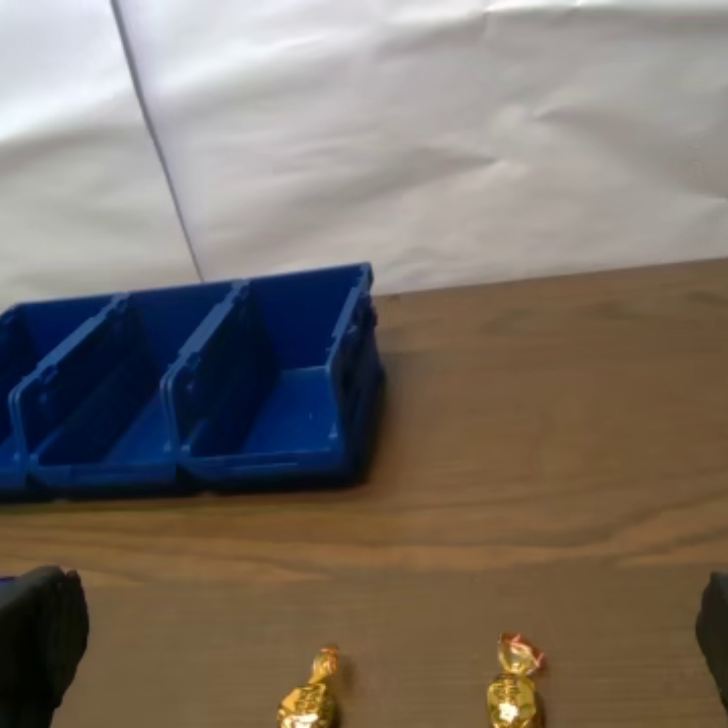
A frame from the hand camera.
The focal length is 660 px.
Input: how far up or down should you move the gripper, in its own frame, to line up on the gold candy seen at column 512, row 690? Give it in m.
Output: Move the gripper 0.154 meters down.
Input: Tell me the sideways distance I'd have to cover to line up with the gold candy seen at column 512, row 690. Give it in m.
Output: Should be 0.041 meters to the right.
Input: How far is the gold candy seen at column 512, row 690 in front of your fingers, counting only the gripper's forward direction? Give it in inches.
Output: 3.6 inches forward.
